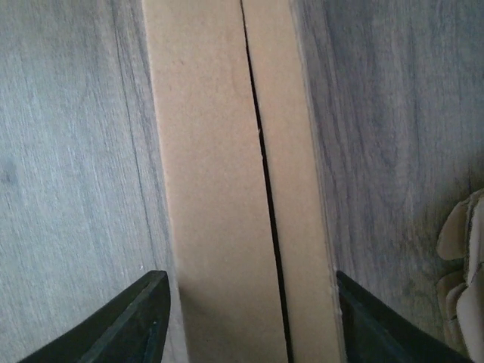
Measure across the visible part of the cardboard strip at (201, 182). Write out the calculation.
Actual size ~ 2.7 cm
Endpoints: (166, 187), (263, 174)
Size in pixels = sqrt((263 - 166)**2 + (187 - 174)**2) = 98 px
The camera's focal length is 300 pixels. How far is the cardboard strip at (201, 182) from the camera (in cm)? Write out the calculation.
Depth = focal length * actual size / size in pixels = 300 * 2.7 / 98 = 8.3 cm
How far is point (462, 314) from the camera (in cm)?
21.7
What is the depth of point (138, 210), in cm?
22.1
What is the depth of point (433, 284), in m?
0.248
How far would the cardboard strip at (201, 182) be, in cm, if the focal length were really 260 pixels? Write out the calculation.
Depth = focal length * actual size / size in pixels = 260 * 2.7 / 98 = 7.2 cm
